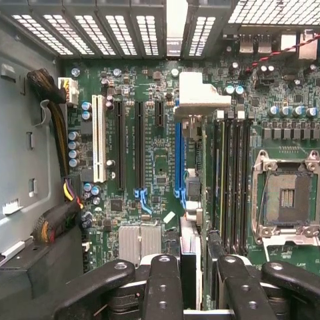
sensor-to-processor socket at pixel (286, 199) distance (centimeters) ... 27.2
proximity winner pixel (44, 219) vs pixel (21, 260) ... pixel (21, 260)
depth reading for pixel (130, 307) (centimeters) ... 9.7
